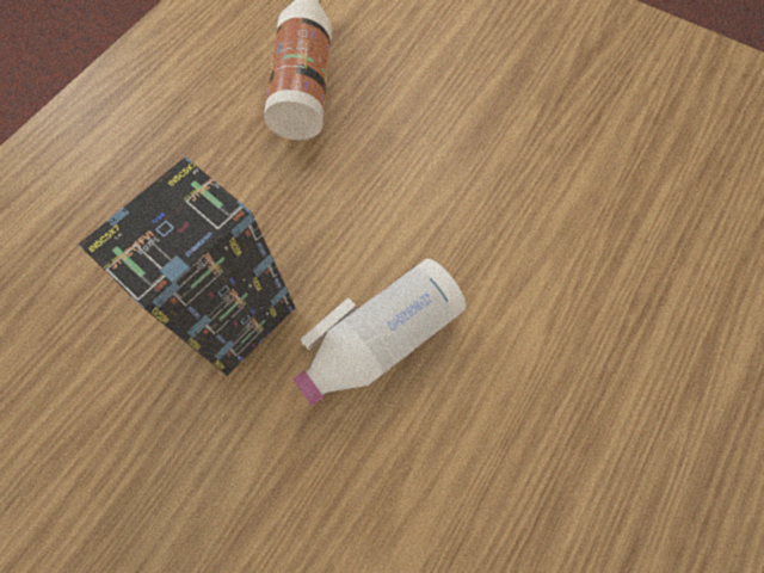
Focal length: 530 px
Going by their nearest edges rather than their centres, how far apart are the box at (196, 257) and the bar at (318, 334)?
About 3.0 centimeters.

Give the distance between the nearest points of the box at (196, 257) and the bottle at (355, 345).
About 5.1 centimeters.

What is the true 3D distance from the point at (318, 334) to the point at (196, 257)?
About 18.9 centimeters.

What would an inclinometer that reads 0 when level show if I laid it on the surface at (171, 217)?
About 0°.

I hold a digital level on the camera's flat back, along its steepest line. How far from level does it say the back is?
About 22°.

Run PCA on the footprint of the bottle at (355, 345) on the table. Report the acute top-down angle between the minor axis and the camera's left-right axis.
About 53°.

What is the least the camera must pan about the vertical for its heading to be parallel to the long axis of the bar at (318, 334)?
About 47°.

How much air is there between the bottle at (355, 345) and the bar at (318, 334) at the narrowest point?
About 1.3 centimeters.

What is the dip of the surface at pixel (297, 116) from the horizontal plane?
About 90°.

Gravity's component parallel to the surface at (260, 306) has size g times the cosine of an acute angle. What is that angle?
About 0°.

